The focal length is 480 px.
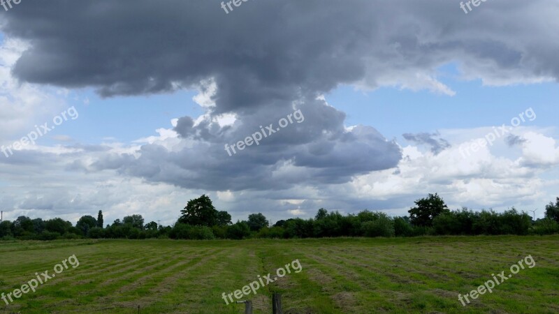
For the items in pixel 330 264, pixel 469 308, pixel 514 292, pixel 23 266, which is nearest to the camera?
pixel 469 308

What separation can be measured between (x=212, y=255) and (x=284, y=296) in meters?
35.3

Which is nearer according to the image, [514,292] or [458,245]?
[514,292]

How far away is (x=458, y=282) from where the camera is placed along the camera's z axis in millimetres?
26859

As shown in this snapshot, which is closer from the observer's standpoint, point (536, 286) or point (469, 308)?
point (469, 308)

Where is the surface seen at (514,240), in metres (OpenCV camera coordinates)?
(34.43, 12.23, 69.94)

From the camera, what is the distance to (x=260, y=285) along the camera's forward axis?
105 feet

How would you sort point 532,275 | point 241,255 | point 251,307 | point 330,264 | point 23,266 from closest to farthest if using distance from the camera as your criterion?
1. point 251,307
2. point 532,275
3. point 330,264
4. point 23,266
5. point 241,255

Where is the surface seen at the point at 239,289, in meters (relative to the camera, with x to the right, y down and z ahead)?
(-2.46, 8.15, 29.25)

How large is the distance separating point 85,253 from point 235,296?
176ft

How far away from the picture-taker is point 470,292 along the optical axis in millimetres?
23344

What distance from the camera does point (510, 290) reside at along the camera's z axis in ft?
80.0

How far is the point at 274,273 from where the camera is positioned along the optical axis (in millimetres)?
38844

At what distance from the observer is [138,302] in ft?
81.1

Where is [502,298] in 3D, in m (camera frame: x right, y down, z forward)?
(10.41, 6.60, 22.27)

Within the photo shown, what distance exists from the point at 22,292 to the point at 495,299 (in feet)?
83.3

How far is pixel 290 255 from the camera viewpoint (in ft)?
185

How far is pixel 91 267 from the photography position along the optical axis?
43.2m

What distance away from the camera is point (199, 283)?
104ft

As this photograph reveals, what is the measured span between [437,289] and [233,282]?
14.3m

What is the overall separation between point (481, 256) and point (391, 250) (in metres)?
16.1

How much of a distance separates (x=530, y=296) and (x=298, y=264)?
21802 millimetres

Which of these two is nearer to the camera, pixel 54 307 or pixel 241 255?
pixel 54 307
